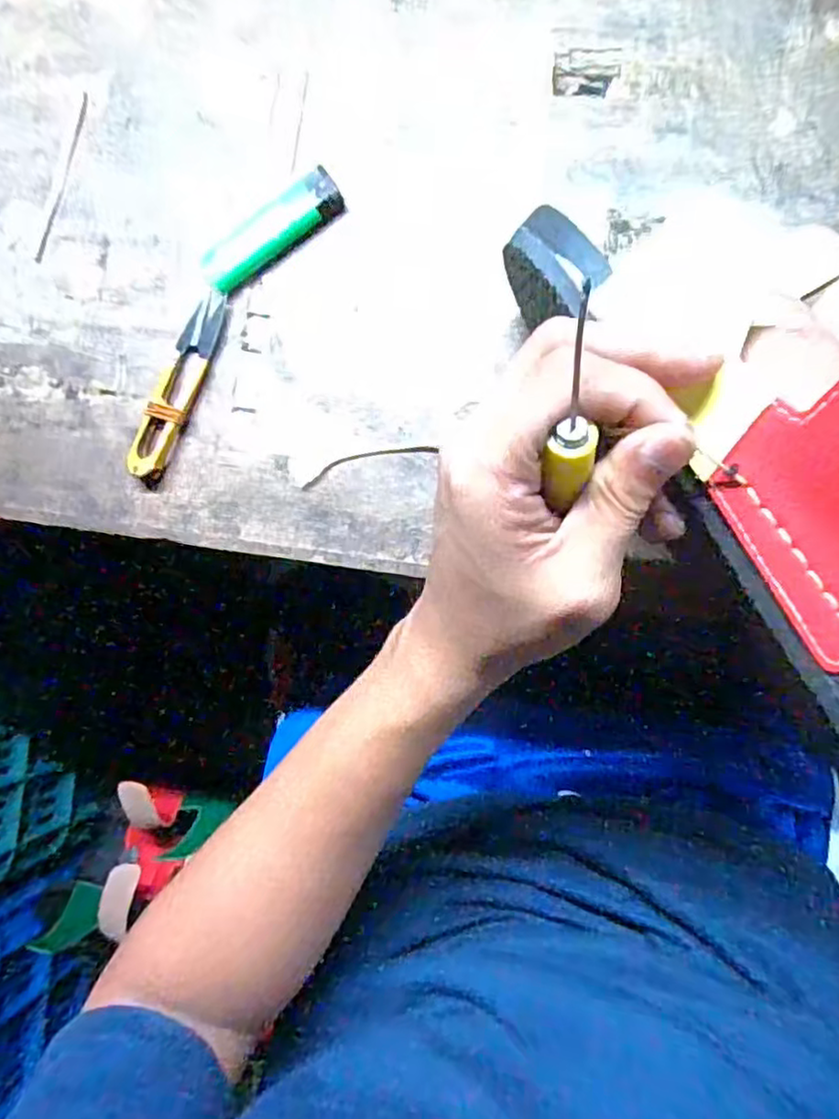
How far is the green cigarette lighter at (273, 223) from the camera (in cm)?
34.4
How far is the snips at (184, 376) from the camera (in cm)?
34.7
